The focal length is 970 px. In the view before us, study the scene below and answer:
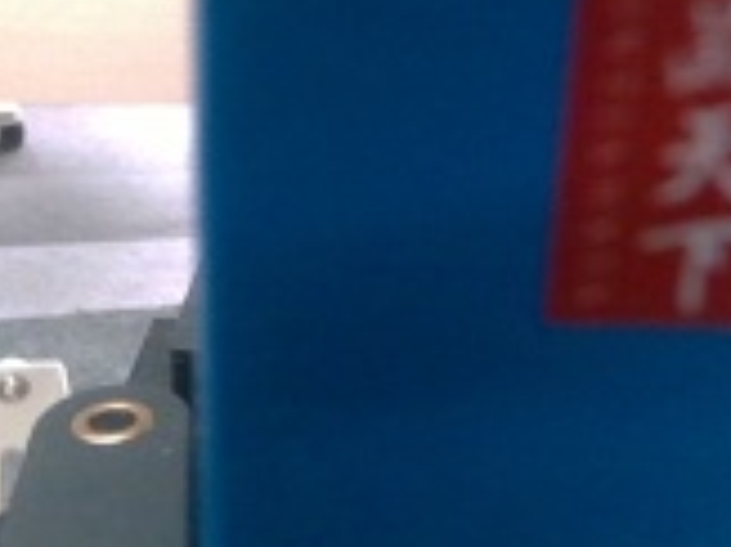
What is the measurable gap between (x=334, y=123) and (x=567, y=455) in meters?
0.023

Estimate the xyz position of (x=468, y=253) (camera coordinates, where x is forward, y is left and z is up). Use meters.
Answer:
(0.051, -0.005, 0.001)

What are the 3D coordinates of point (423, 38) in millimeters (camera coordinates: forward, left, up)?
(47, -3, 11)

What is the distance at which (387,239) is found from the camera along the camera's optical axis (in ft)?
0.167

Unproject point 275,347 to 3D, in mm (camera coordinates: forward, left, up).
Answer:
(54, 5, -4)

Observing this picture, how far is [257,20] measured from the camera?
0.046 meters

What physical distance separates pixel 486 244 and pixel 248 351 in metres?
0.014

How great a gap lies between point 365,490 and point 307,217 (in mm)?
17

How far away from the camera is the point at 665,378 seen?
5.4cm

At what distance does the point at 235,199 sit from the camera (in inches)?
1.98

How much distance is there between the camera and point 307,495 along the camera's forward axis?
0.058 m

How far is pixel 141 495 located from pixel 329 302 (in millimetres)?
33

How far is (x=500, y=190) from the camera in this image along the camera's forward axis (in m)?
0.050

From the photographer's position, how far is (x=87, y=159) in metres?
1.957

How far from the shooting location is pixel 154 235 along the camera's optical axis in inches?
70.29

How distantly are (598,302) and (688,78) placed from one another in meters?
0.013

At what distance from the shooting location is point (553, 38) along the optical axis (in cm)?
4.7
